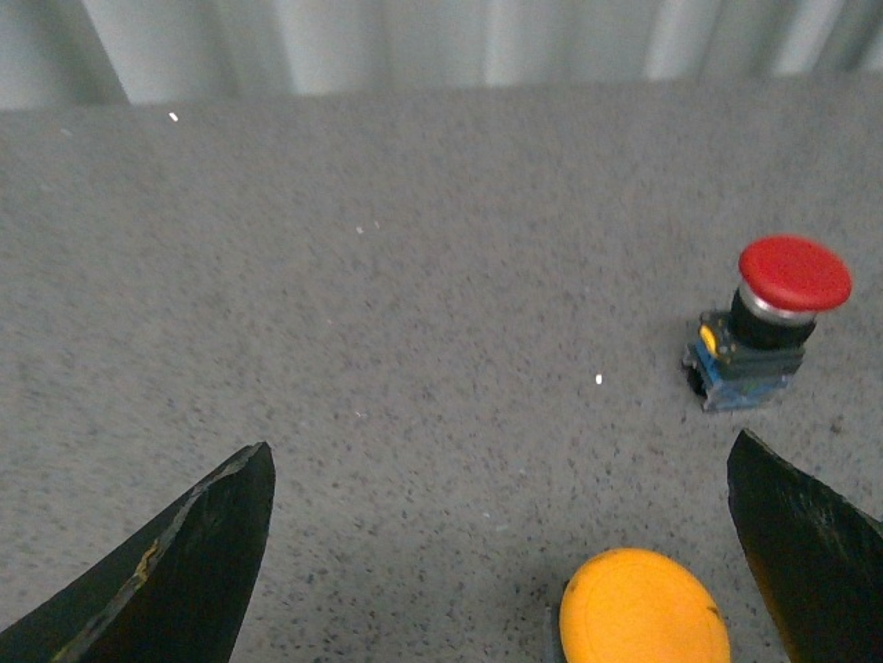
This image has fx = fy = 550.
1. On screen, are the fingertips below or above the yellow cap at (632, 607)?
Above
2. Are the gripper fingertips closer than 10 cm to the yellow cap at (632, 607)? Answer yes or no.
Yes
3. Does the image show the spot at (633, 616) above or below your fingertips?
Below
